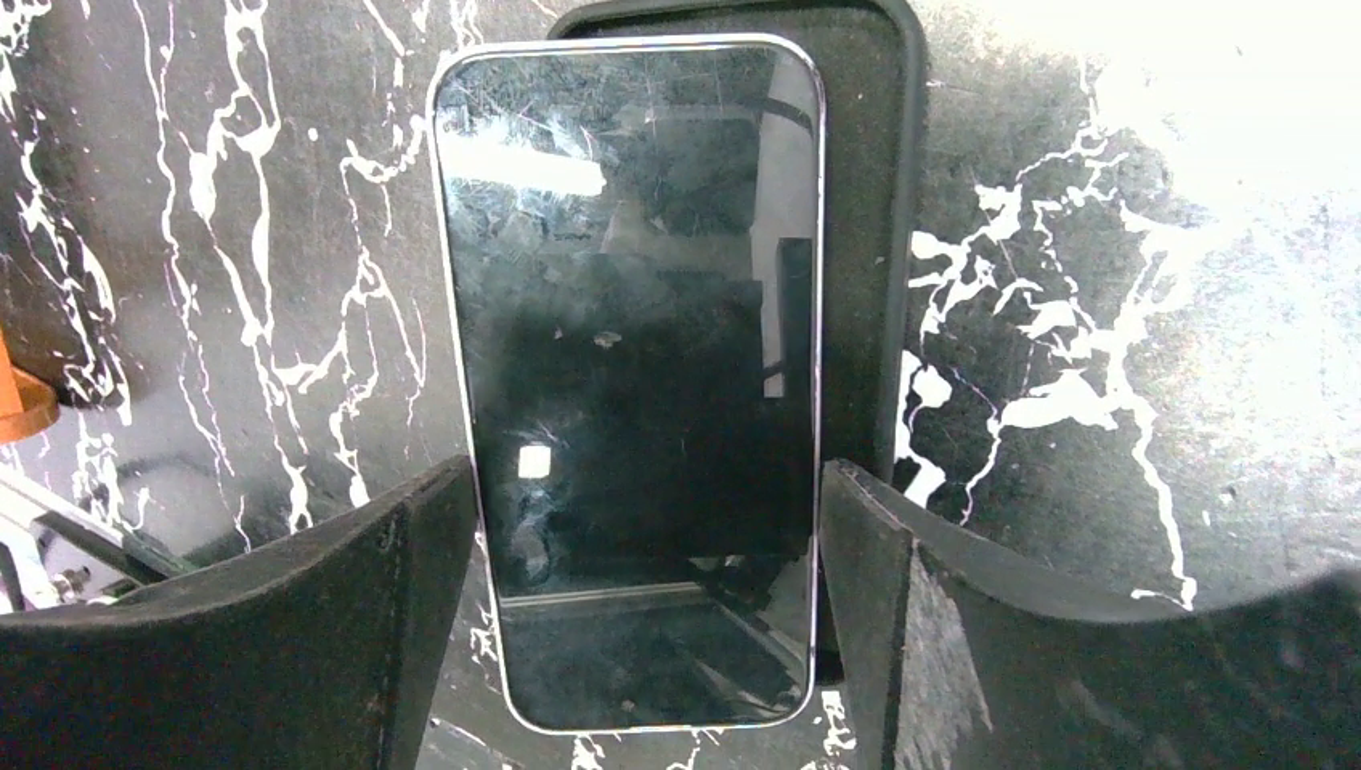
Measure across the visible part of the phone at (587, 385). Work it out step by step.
Real size ≈ 7.1 cm
Endpoints: (462, 391), (818, 376)
Apparent size = √((818 - 462)² + (391 - 376)²) = 356 px
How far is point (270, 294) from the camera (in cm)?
22.2
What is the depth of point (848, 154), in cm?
13.2
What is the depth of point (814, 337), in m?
0.13
